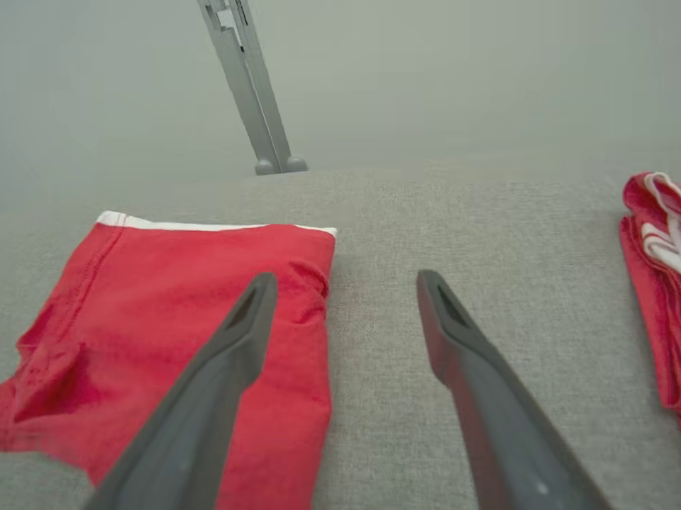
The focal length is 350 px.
From the camera, how far is the garment at (x=162, y=333)?
(A) 4.1 inches
(B) 6.8 inches
=> B
How much distance separates the camera from pixel (x=40, y=92)?
(A) 38.7 inches
(B) 25.7 inches
(C) 58.3 inches
(D) 17.1 inches
=> B
what depth is pixel (x=301, y=421) at
(A) 3.8 inches
(B) 6.1 inches
=> B
does the camera sit more than 10 inches from pixel (x=411, y=80)
(A) No
(B) Yes
=> B
Does pixel (x=662, y=412) appear deeper in the image than pixel (x=541, y=243)?
(A) Yes
(B) No
=> B
distance from camera to pixel (x=118, y=406)?
(A) 2.8 inches
(B) 6.0 inches
=> B
